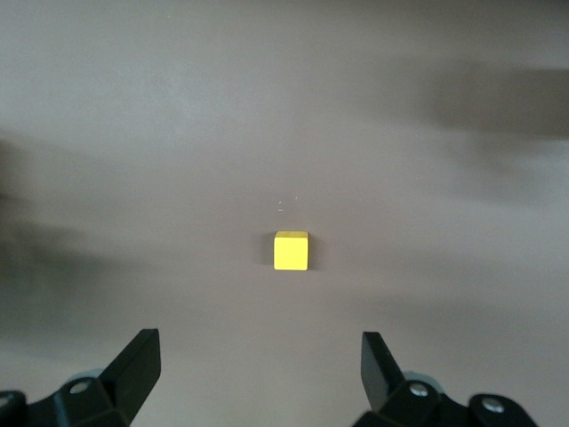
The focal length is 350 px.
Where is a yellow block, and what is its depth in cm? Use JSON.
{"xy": [291, 251], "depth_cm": 49.9}
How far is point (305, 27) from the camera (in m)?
0.51
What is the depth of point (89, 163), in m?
0.57
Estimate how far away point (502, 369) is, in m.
0.56
